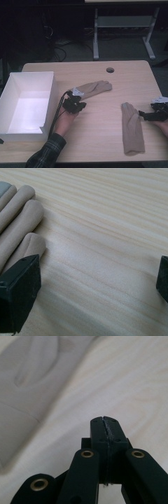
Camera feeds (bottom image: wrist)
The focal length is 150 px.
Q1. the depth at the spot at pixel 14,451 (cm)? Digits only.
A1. 14.1

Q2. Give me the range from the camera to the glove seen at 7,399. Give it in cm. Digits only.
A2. 16.6

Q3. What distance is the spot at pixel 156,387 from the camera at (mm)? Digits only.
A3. 182

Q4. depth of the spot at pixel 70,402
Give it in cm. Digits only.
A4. 16.6

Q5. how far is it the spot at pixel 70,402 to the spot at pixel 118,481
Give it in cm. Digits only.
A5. 10.7

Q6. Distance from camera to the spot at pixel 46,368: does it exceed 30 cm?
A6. Nope.

